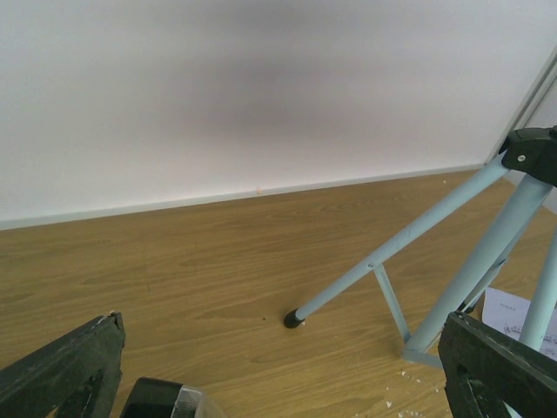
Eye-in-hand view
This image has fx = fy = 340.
To have my jaws aim straight at the tripod, which way in my camera view: up or down? Tell me briefly.

That's a move up.

depth from camera for the tripod
Tell me briefly.

I'd say 226 millimetres.

Which way to the tripod from the tool tip, left or right? Tell me briefly.

Right.

